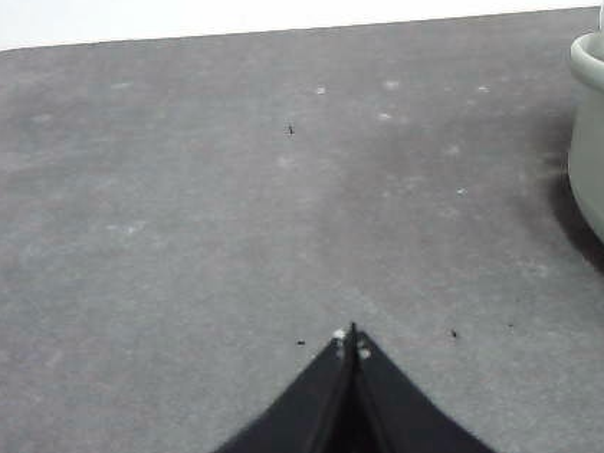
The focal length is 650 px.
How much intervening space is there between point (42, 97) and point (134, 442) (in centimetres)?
44.3

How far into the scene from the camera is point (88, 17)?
2.453 feet

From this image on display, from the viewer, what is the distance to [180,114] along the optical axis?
0.56 m

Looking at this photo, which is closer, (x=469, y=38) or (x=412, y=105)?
(x=412, y=105)

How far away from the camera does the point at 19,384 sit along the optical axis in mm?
306

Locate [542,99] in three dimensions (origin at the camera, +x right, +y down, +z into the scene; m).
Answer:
(0.201, -0.106, 0.532)

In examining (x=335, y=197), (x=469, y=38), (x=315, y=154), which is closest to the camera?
(x=335, y=197)

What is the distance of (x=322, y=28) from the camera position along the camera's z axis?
76.0cm

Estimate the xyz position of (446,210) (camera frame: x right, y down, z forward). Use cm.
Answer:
(8.9, -1.0, 39.8)

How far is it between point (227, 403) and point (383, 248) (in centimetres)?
13.3

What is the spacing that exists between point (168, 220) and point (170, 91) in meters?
0.24

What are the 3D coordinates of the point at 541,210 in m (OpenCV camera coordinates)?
(0.146, -0.010, 0.388)

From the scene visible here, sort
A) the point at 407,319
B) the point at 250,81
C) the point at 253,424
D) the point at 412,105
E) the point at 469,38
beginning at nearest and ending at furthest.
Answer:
the point at 253,424, the point at 407,319, the point at 412,105, the point at 250,81, the point at 469,38

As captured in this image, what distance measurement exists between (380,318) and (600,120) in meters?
0.14

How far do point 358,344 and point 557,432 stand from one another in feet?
0.56

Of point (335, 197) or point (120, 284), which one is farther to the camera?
point (335, 197)

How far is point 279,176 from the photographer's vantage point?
0.45m

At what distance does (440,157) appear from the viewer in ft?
1.50

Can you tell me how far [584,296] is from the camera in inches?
12.56

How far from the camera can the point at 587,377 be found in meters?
0.28

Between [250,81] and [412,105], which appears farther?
[250,81]

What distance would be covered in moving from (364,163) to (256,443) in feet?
1.26

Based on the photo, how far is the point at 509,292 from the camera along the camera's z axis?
32.7 cm
